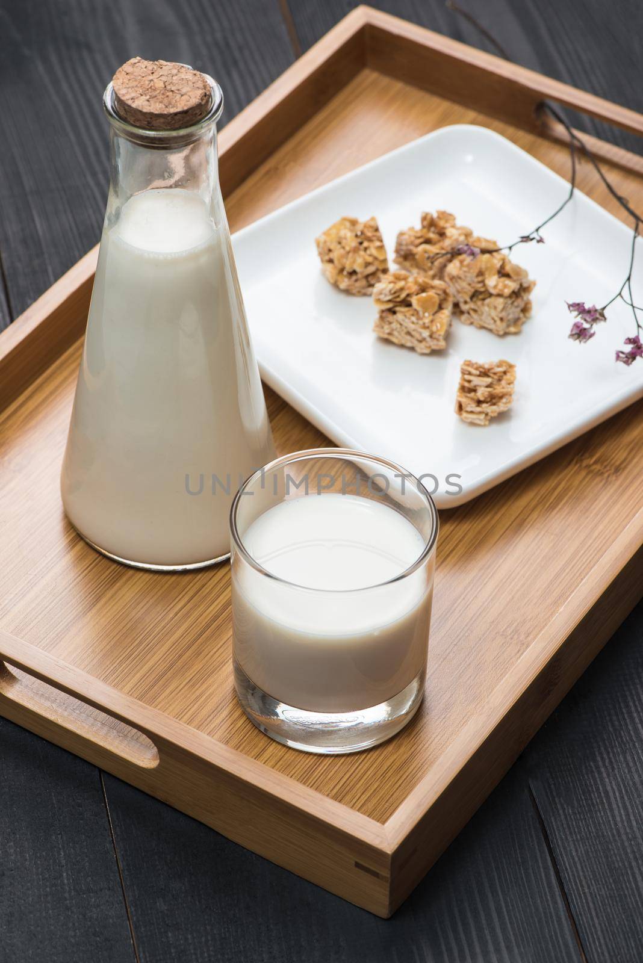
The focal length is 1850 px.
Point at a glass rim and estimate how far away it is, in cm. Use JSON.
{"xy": [338, 455], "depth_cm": 73.5}
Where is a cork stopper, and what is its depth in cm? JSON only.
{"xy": [160, 94], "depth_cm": 67.4}
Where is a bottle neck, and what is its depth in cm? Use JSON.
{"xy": [162, 157], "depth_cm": 68.4}
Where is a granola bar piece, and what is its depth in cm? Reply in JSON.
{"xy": [434, 244], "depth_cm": 91.7}
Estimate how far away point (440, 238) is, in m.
0.92
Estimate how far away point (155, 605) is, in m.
0.80
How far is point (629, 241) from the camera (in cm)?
93.1
